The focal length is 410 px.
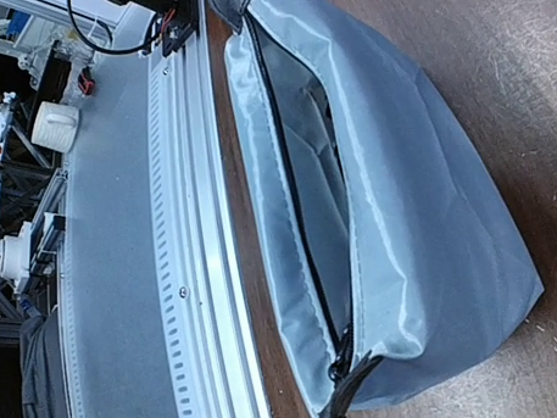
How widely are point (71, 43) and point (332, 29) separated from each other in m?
0.871

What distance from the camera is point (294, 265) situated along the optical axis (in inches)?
5.76

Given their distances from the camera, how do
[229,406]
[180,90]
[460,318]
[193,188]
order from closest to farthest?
[460,318], [229,406], [193,188], [180,90]

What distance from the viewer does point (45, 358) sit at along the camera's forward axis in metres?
0.838

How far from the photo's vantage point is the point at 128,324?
451 mm

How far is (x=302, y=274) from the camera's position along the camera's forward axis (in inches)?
5.65

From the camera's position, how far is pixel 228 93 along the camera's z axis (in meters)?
0.375

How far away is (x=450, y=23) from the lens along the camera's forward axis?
0.702ft

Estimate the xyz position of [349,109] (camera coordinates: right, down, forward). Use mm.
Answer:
(23, -33, 133)

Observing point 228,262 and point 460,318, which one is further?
point 228,262

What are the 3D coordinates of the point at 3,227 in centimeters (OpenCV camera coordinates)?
(-249.8, 14.7, 318.1)

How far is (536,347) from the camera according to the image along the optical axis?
6.03 inches

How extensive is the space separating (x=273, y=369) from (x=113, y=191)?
38.1cm

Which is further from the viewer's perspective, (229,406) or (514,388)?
(229,406)

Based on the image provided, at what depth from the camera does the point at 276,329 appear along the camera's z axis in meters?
0.278

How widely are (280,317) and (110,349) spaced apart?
434 millimetres

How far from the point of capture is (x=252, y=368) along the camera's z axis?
0.947ft

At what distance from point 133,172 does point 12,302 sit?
11.442 feet

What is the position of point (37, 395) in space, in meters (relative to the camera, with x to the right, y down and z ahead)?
(-0.567, 0.418, 0.779)

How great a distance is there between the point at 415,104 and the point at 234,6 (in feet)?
0.347

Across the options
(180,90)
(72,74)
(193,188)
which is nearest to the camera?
(193,188)

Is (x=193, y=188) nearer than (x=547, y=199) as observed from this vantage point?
No

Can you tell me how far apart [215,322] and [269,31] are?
237mm
